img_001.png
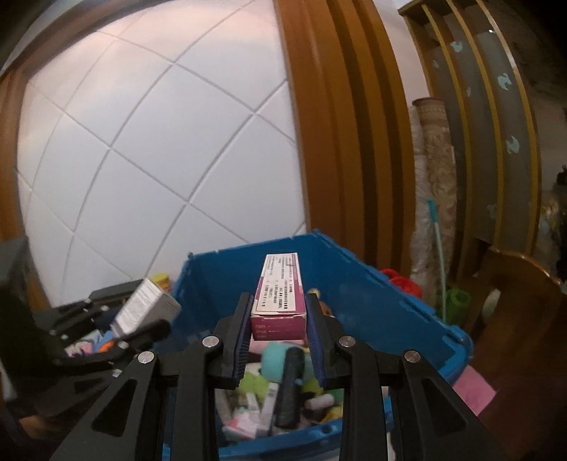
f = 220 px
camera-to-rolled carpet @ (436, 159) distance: 31 in.
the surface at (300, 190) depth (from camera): 33 in.
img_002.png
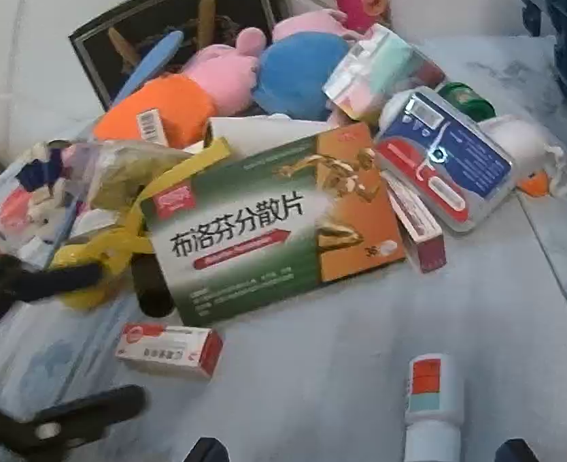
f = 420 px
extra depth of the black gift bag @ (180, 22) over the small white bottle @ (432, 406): 13 in.
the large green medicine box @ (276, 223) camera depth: 10 in.
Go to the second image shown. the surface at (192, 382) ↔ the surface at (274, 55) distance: 11 in.
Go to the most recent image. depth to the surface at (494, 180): 9 in.
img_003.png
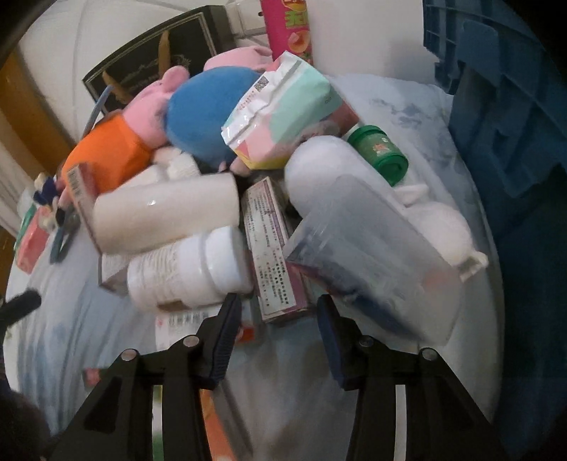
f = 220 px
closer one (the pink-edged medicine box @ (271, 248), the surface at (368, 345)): The surface at (368, 345).
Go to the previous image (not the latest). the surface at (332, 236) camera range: 9 in.
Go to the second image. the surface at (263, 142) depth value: 12 in.
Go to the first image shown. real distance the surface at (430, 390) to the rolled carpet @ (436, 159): 43 in.
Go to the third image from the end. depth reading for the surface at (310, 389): 14 in.
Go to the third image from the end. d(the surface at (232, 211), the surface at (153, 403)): 31 in.
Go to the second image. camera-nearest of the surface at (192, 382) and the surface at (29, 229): The surface at (192, 382).
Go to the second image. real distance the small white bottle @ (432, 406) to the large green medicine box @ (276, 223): 5 in.
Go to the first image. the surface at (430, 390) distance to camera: 2 in.
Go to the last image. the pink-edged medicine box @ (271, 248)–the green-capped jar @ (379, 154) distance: 4 in.
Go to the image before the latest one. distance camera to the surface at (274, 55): 14 in.
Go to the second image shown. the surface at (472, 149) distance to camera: 9 in.
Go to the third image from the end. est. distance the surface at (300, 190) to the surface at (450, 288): 43 in.
